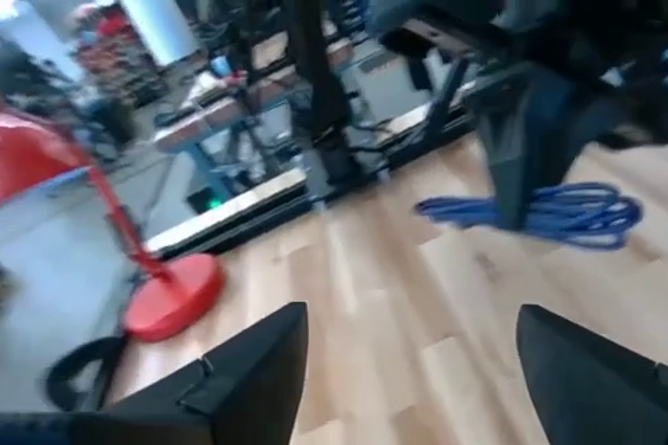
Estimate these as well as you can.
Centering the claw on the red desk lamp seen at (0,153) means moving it 31 centimeters to the left and 1 centimeter up.
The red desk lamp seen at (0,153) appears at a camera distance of 35 centimeters.
